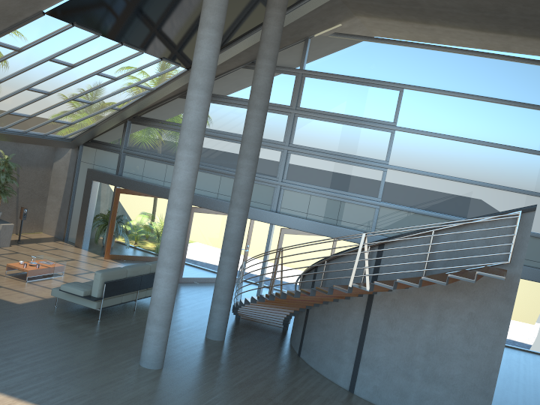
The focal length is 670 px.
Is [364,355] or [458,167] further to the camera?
[458,167]

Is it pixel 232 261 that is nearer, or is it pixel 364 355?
pixel 364 355

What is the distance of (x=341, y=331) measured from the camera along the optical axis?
11357mm

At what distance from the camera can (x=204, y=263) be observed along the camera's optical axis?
17.3 m

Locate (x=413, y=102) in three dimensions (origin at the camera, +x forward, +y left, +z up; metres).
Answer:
(15.26, -3.28, 2.28)

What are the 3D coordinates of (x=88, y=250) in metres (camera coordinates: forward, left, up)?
(18.73, 5.14, -1.37)

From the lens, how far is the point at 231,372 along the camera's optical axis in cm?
1091

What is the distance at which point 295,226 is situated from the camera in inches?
624

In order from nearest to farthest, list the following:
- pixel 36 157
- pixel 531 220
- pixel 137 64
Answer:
pixel 531 220 < pixel 137 64 < pixel 36 157

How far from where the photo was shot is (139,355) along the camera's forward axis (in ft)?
35.7

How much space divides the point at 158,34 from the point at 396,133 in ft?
19.1

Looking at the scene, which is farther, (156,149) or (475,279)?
(156,149)

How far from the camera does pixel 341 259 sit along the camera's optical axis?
11.6 meters

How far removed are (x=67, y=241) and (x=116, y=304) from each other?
733 cm

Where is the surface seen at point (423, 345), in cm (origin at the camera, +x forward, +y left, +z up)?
(1023, -236, -220)

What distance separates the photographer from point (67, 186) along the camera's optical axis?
19.6 m

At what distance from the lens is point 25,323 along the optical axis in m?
11.4

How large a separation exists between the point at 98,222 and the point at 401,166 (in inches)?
376

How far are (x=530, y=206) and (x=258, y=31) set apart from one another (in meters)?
7.30

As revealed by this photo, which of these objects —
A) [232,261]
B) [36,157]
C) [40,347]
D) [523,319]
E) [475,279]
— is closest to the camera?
[475,279]

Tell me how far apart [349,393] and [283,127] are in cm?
733

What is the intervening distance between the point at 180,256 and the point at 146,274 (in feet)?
11.7

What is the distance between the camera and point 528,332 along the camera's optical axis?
18.8 m
